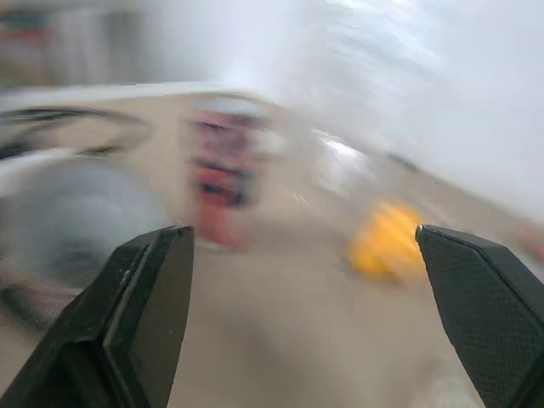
**How much distance separates the camera from the point at 246,184? Report lengths in cm. Digits only.**
32.4

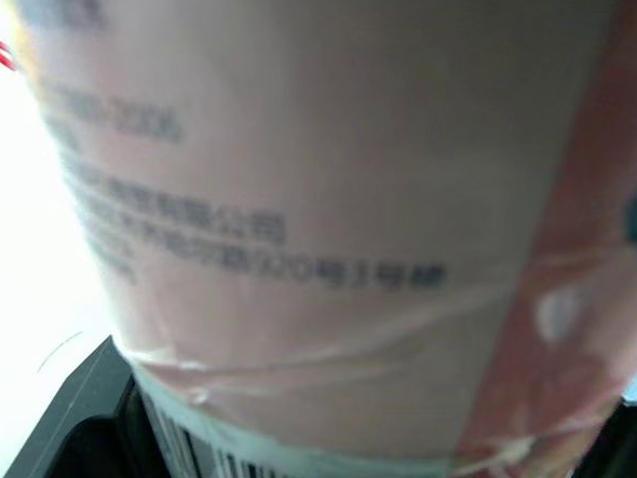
**How much distance separates the camera from the point at 558,288? Report lengths in cm. Digits only.**
5.1

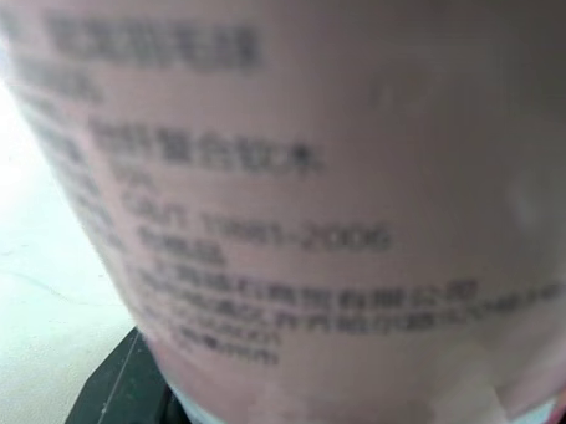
**How much distance separates the camera from the point at 77,341? Report lengths in cm. Digits only.**
10.8

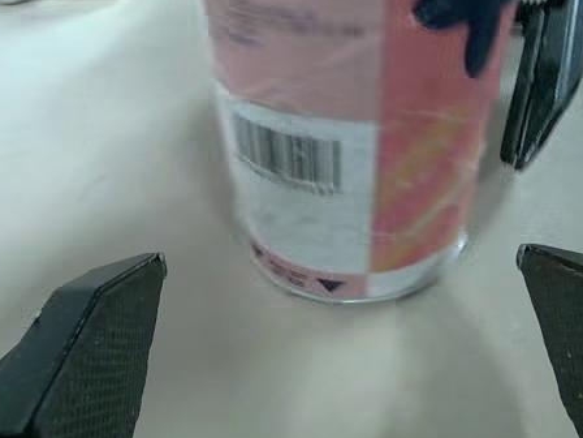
**How much distance separates the camera from the point at 379,339? Report lengths in cm. Digits only.**
12.0

